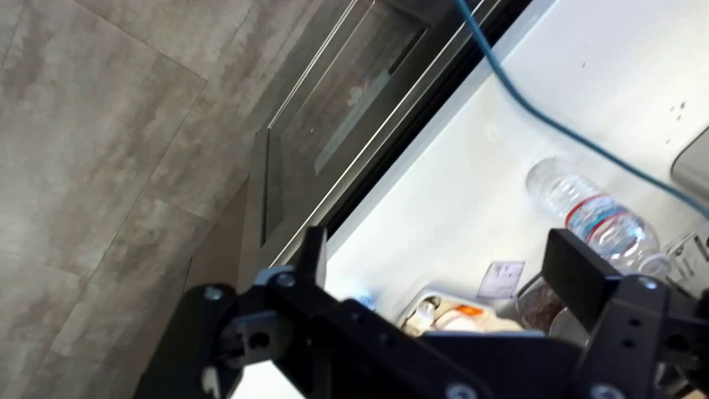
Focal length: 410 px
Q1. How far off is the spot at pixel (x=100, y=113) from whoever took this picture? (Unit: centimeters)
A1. 125

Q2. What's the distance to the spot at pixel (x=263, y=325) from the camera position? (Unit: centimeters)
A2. 11

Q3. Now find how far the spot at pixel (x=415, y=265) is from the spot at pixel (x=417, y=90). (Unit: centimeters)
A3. 25

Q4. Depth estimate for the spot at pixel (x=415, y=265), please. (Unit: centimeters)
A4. 59

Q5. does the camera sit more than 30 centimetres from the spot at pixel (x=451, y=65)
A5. Yes.

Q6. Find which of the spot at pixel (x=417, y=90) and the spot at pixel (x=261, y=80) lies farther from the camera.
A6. spot at pixel (x=261, y=80)

